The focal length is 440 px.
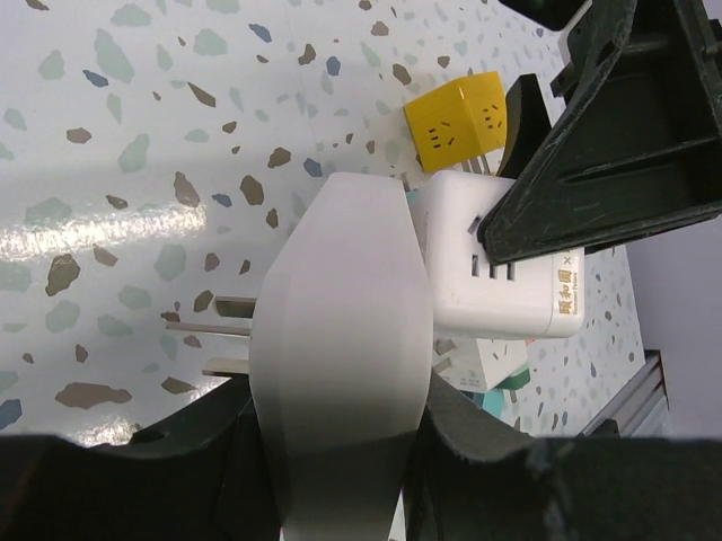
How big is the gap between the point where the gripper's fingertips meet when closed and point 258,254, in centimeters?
14.1

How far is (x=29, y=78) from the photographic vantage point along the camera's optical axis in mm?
203

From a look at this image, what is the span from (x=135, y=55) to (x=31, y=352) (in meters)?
0.159

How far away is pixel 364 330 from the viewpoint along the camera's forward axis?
0.073 meters

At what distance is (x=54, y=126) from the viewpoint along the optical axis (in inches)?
8.18

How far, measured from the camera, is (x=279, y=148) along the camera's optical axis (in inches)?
11.19

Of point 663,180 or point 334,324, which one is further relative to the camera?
point 663,180

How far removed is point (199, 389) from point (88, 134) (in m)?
0.143

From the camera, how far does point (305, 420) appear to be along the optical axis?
0.255 feet

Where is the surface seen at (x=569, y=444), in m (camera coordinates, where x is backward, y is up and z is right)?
(-0.033, -0.013, 0.015)

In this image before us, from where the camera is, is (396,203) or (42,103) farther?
(42,103)

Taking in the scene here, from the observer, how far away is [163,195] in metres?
0.237

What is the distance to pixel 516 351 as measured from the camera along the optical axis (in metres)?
0.336

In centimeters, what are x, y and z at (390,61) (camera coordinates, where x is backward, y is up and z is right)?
(-35.5, 17.3, 1.8)

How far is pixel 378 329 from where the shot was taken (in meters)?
0.073

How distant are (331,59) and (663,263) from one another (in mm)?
577

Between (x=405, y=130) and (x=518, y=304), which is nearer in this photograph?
(x=518, y=304)

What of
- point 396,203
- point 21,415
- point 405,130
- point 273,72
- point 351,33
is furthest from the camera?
point 405,130

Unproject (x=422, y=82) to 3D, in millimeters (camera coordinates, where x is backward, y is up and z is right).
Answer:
(-377, 165, 47)

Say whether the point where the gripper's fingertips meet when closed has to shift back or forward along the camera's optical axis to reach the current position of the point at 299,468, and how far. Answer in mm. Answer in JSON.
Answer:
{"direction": "back", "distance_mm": 63}

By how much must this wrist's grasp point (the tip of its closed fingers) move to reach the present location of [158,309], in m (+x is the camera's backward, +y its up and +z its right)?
(-0.084, 0.006, -0.103)

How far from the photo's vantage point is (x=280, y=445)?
0.082 m

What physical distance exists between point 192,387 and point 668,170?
23.9 centimetres

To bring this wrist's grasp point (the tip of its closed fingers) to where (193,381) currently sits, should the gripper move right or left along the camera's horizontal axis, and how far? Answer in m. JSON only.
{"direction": "left", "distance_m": 0.088}

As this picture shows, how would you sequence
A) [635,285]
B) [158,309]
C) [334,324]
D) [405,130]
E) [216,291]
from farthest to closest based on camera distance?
[635,285] > [405,130] > [216,291] > [158,309] > [334,324]

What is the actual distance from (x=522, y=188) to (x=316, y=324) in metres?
0.098

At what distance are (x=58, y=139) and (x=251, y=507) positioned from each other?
208 millimetres
